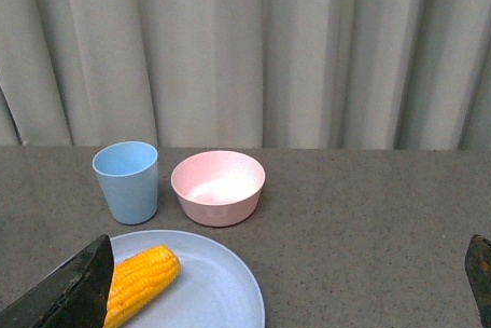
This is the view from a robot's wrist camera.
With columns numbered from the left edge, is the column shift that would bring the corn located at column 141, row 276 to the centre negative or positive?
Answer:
positive
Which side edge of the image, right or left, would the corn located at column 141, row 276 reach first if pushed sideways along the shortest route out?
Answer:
left
